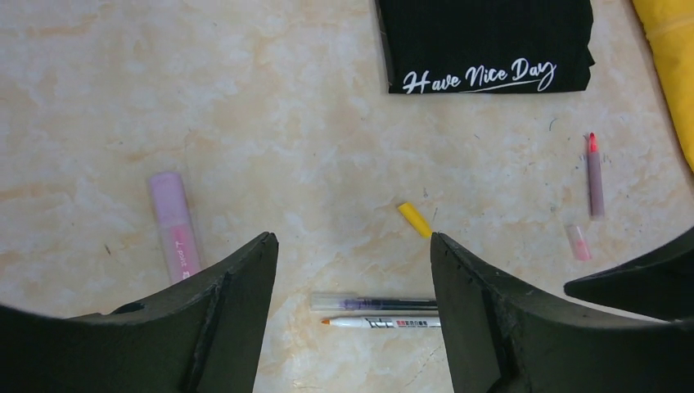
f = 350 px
From the camera's view, does putting your hand on the right side of the white pen at pixel column 369, row 322 and pushing move the white pen at pixel column 369, row 322 toward the pale pink pen at pixel column 167, row 191?
yes
If the photo were rotated 180 degrees, which side of the white pen at pixel column 369, row 322 would the pale pink pen at pixel column 167, row 191 be on, right or left?
right
